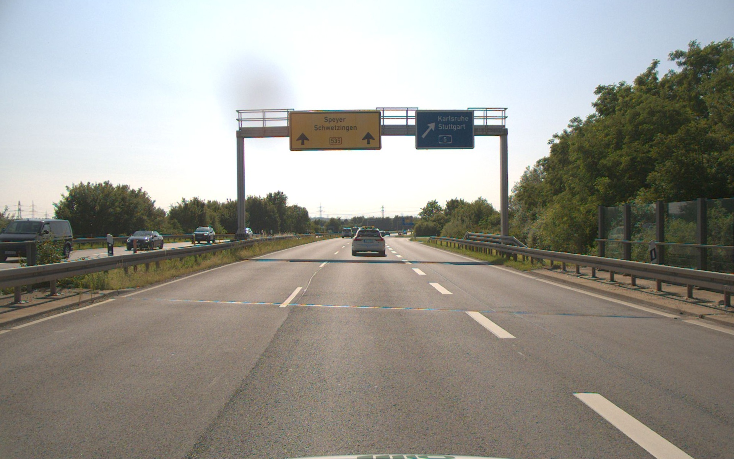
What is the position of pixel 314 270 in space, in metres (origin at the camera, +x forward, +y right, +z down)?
(21.82, -2.07, 1.50)

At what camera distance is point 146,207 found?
217ft

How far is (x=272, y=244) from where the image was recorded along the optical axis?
4298cm

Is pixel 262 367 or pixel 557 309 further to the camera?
pixel 557 309

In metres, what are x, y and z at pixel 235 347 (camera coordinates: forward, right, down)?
(7.90, -1.76, 1.49)

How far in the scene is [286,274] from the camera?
19662 millimetres

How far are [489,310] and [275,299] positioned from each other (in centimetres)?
455

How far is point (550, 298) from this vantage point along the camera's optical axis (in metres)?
13.8

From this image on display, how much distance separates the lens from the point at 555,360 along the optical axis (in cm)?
716

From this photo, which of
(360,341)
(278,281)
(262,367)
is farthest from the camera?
(278,281)

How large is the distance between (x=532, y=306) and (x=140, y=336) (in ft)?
24.5

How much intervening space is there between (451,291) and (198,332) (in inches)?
299

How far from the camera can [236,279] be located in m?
18.0

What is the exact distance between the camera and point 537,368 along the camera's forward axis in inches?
268

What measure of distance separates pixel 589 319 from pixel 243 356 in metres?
6.24

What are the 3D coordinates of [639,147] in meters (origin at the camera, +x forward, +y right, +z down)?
(34.24, 14.75, -4.15)

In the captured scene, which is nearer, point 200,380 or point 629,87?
point 200,380

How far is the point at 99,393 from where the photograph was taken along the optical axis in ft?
18.6

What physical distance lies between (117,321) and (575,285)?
40.2 feet

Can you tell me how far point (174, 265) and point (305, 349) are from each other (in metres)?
13.3

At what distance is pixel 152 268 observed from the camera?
754 inches

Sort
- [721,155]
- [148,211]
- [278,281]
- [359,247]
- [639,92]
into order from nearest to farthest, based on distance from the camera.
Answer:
1. [278,281]
2. [721,155]
3. [359,247]
4. [639,92]
5. [148,211]

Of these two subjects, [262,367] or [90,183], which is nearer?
[262,367]
